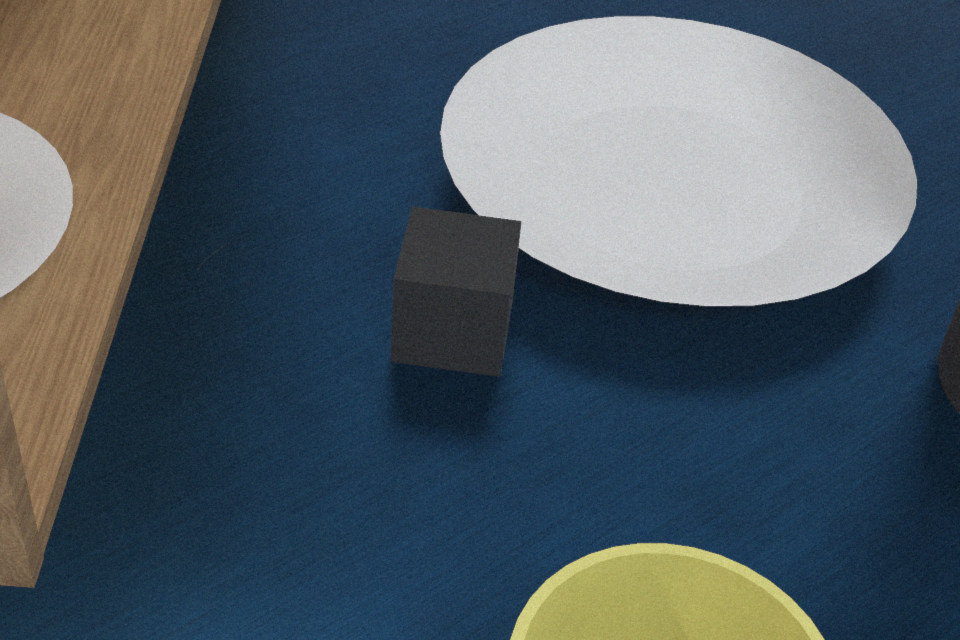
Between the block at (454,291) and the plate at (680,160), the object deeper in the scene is the plate.
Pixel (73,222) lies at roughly 55.9 centimetres from the camera.
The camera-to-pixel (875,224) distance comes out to 58.0 centimetres.
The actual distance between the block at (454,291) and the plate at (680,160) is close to 16.6 centimetres.
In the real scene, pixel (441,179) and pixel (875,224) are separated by 17.8 centimetres, point to point.
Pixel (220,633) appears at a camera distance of 44.3 centimetres.
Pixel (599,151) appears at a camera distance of 62.8 centimetres.
